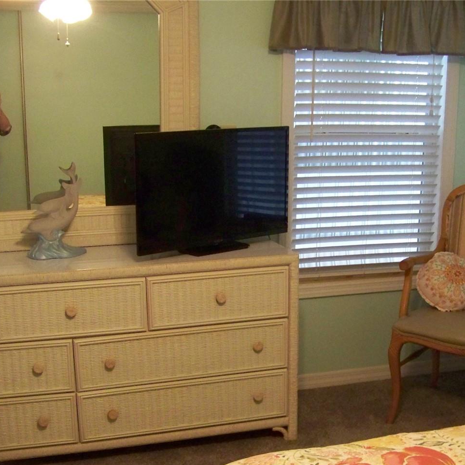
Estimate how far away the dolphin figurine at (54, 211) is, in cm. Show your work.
Endpoints: (60, 167), (70, 258)
Actual span ≈ 33.8 cm
Span in pixels = √((70 - 60)² + (258 - 167)²) = 92 px
Focal length ≈ 800 px
Depth = focal length × actual span / span in pixels = 800 × 33.8 / 92 = 293.9 cm
